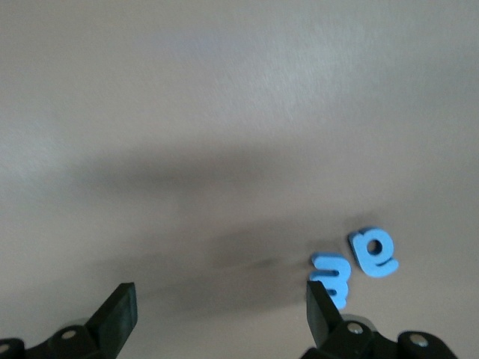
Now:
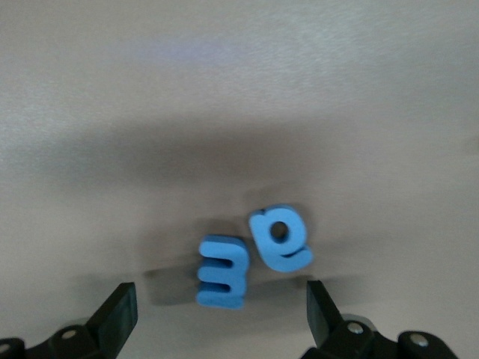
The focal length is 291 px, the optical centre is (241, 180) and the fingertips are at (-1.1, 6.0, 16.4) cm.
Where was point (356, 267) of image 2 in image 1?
[432, 271]
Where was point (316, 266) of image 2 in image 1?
[401, 272]
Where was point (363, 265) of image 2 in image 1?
[437, 269]
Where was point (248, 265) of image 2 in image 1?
[350, 273]
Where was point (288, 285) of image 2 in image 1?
[380, 287]
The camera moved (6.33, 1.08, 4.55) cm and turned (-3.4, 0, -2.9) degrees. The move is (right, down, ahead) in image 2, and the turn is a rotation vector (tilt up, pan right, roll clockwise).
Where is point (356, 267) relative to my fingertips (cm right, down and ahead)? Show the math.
Match in image 1: (432, 271)
Lens distortion: small
Corrected for the turn = (432, 271) rotated by (3.4, 0, 2.9) degrees = (424, 262)
Parallax in x = 424 - 356 = 68 px
Pixels from centre = 424 - 241 = 183 px
Depth = (focal length × move right - pixels from centre × move ahead) / parallax = (291 × 6.33 - 183 × 4.55) / 68 = (1842.03 - 832.65) / 68 = 1009.38 / 68 = 14.8 cm
Right of the camera = (x - centre x) × depth / focal length = (356 - 241) × 14.8 / 291 = 5.8 cm
Down from the camera = (y - centre y) × depth / focal length = (267 - 180) × 14.8 / 291 = 4.4 cm
Offset = (right, down, depth) - fingertips = (5.8, 4.4, 14.8) - (-1.1, 6.0, 16.4) = (6.9, -1.6, -1.6) cm
If I closed now, would that point be between the fingertips? no
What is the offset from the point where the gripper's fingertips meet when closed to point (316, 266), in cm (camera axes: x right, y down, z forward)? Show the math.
Match in image 1: (401, 272)
Lens distortion: small
Corrected for the turn = (401, 272) rotated by (3.4, 0, 2.9) degrees = (394, 261)
Parallax in x = 394 - 316 = 78 px
Pixels from centre = 394 - 241 = 153 px
Depth = (focal length × move right - pixels from centre × move ahead) / parallax = (291 × 6.33 - 153 × 4.55) / 78 = (1842.03 - 696.15) / 78 = 1145.88 / 78 = 14.7 cm
Right of the camera = (x - centre x) × depth / focal length = (316 - 241) × 14.7 / 291 = 3.8 cm
Down from the camera = (y - centre y) × depth / focal length = (266 - 180) × 14.7 / 291 = 4.3 cm
Offset = (right, down, depth) - fingertips = (3.8, 4.3, 14.7) - (-1.1, 6.0, 16.4) = (4.9, -1.7, -1.7) cm
If I closed now, would that point be between the fingertips? maybe
